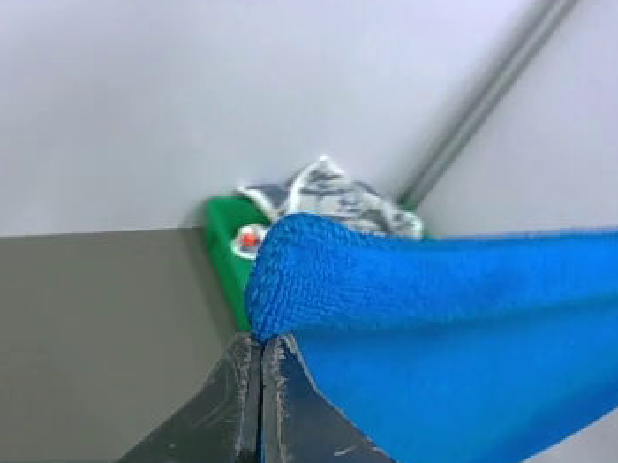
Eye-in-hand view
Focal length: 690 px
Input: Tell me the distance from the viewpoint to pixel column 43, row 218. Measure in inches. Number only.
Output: 32.3
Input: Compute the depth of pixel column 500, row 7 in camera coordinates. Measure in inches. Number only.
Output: 36.2
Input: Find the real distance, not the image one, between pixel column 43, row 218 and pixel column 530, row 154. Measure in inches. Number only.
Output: 26.0
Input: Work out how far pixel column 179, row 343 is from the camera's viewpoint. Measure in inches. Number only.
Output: 32.3
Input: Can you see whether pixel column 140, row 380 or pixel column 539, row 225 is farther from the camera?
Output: pixel column 539, row 225
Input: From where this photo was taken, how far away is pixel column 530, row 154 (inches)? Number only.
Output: 39.0
